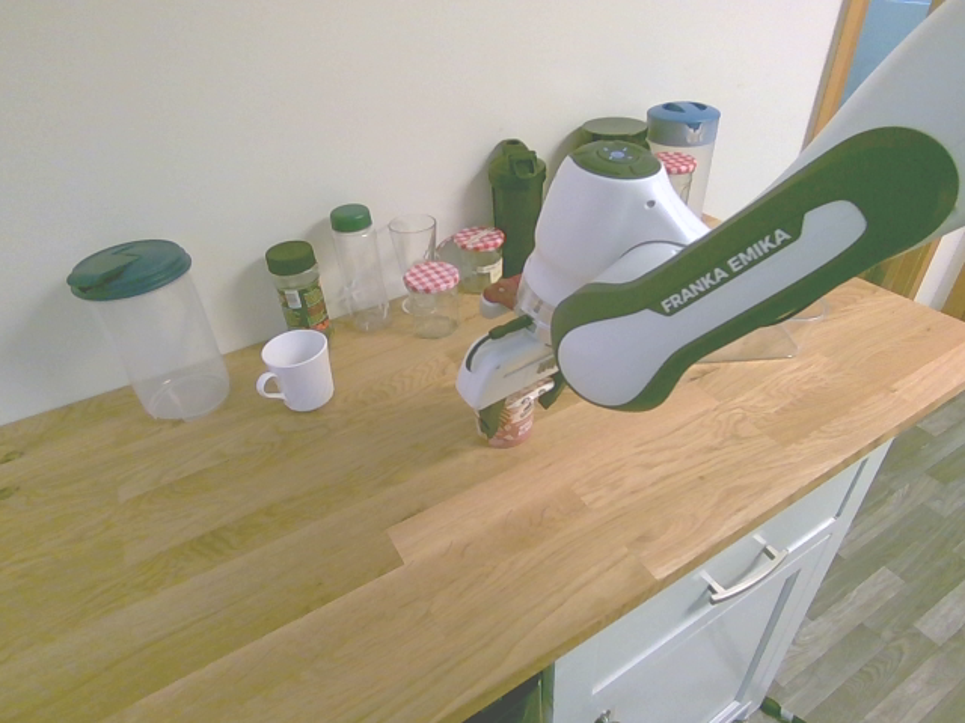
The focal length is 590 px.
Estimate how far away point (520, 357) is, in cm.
56.3
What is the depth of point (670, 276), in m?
0.359
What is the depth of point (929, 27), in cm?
28.8
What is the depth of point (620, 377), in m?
0.401
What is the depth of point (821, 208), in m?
0.300
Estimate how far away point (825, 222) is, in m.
0.301
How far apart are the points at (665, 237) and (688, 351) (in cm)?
11.9
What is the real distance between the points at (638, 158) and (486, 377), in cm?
22.6
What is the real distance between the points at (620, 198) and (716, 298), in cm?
13.1
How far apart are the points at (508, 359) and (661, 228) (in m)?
0.179
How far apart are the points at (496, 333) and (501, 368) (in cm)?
3.6
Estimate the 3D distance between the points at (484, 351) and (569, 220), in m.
0.143
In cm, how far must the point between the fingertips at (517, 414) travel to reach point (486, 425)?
5.1
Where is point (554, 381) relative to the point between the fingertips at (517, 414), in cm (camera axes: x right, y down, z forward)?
4.2, -4.0, -1.5
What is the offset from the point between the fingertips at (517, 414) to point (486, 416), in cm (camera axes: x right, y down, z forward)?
-3.8, -0.3, -4.8
